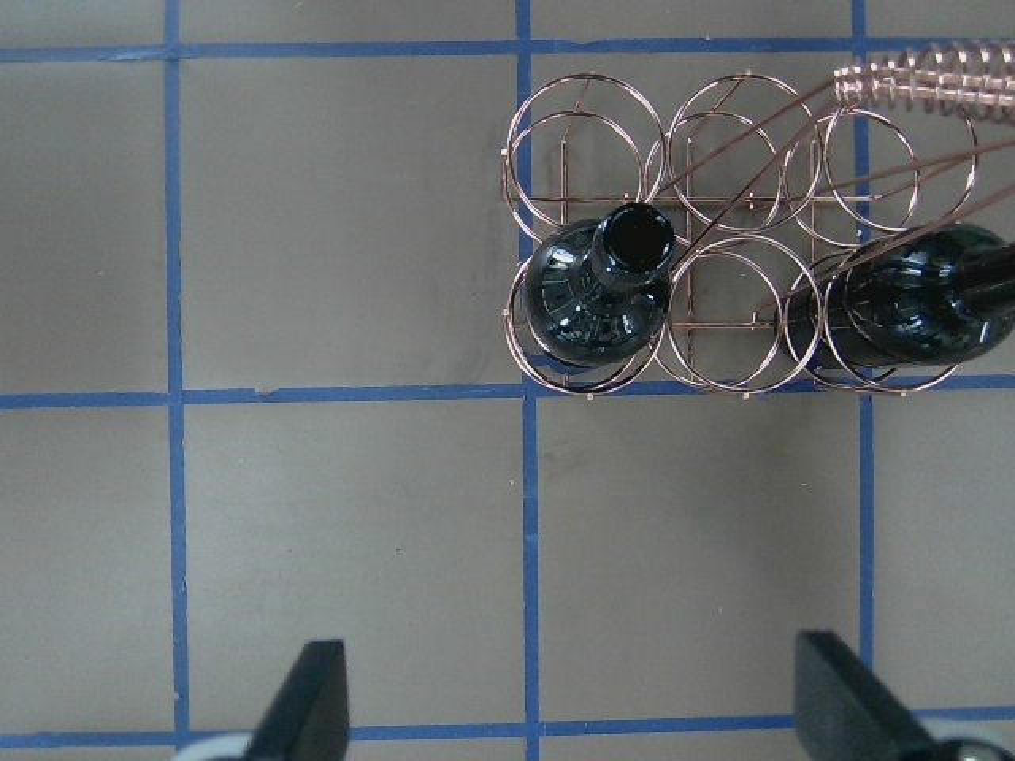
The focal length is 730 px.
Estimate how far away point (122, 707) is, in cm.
50.9
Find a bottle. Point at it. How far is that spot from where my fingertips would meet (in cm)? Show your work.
Where the fingertips would meet: pixel (566, 651), depth: about 16.0 cm
Bottle: pixel (622, 244), depth: about 25.8 cm
Forward = object depth - fingertip depth = 25.8 - 16.0 = 9.8 cm
Right of the fingertips: about 2.6 cm
Down from the fingertips: about -10.6 cm
Straight-line distance = sqrt(forward^2 + right^2 + down^2) = sqrt(9.8^2 + 2.6^2 + (-10.6)^2) = 14.7 cm
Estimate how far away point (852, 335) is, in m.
0.390
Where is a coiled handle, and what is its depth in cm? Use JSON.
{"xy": [957, 75], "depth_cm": 19.0}
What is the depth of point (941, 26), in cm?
51.6
